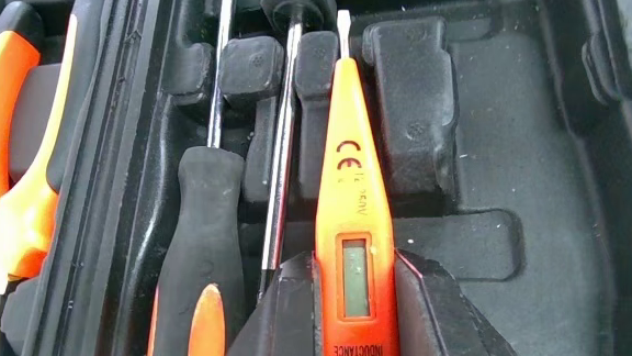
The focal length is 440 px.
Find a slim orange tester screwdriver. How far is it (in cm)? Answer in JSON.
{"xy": [354, 264], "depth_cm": 9.2}
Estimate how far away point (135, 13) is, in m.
0.133
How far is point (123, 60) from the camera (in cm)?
12.8
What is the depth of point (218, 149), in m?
0.122
